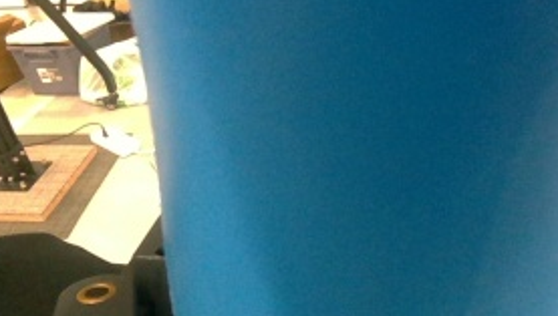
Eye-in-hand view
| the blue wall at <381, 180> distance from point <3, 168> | 7.5 feet. |
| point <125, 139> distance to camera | 7.7 feet. |
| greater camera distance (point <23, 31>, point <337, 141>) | Point <23, 31>. |
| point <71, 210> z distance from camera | 6.0 feet. |
